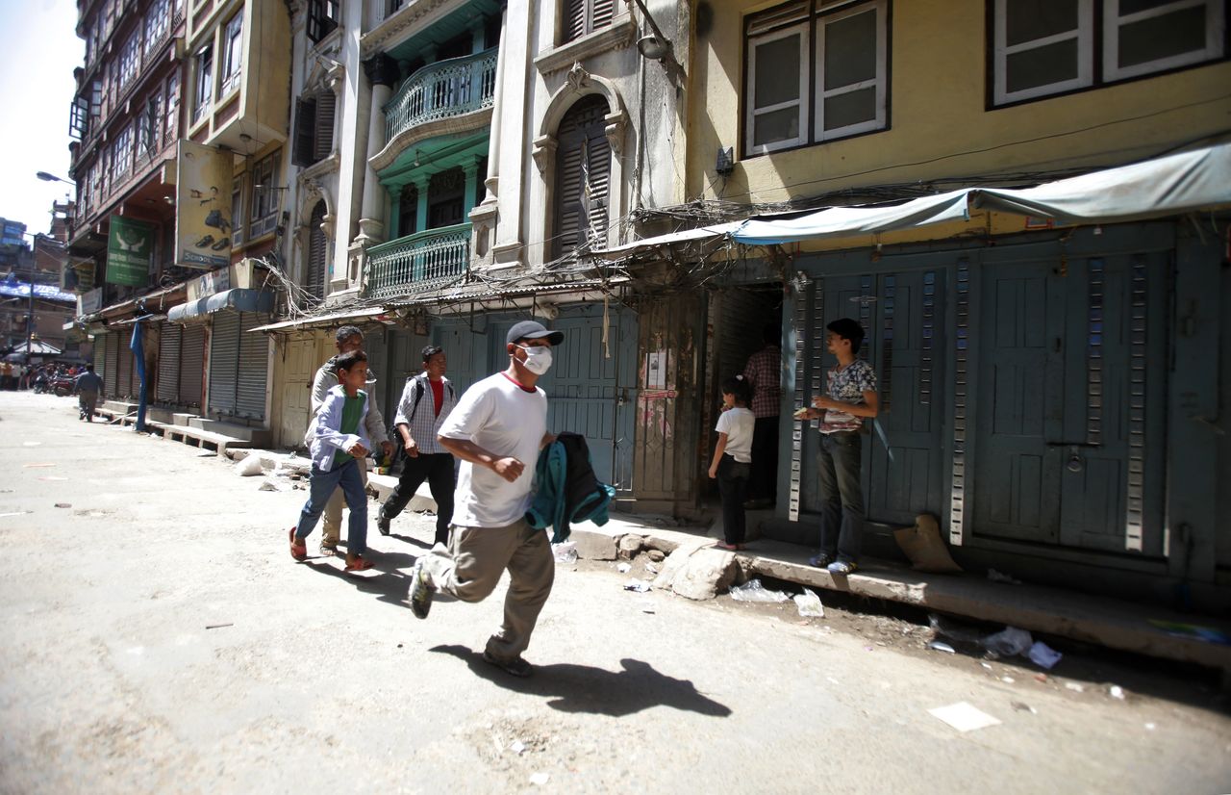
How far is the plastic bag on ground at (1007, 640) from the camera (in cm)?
394.5
